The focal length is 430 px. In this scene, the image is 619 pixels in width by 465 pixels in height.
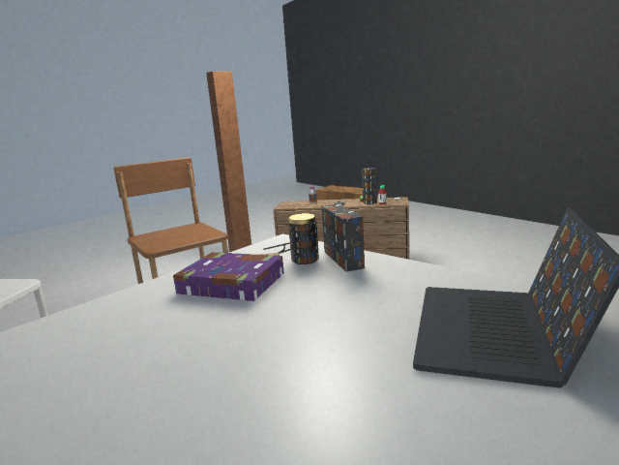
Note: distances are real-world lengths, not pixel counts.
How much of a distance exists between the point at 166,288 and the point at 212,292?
0.175 metres

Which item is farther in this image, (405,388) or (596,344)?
(596,344)

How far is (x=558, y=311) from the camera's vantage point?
0.781 metres

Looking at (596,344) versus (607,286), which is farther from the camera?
(596,344)

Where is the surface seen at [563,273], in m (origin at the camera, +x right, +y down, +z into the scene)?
(0.487, 0.079, 0.817)

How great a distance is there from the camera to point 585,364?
0.738 metres

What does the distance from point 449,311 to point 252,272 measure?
19.66 inches

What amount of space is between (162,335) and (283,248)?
60.1 centimetres

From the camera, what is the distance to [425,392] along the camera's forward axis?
69.7cm

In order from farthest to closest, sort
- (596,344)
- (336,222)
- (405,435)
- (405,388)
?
(336,222) > (596,344) > (405,388) > (405,435)

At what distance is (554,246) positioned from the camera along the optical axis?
917 mm

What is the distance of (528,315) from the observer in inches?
35.15

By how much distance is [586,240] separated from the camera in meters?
0.760

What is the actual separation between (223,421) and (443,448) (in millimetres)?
327

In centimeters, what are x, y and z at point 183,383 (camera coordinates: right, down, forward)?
(-22.8, 27.2, 77.1)

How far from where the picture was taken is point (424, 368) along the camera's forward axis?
29.49 inches

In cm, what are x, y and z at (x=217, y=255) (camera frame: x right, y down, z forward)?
(-28.0, 6.9, 129.2)

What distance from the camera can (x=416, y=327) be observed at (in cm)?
90.0

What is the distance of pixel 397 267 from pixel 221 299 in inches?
19.84

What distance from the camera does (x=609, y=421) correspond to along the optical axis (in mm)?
608

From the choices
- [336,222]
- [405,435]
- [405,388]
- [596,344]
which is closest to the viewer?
[405,435]

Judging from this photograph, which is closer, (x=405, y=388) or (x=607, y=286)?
(x=607, y=286)

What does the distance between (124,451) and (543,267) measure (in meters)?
0.886
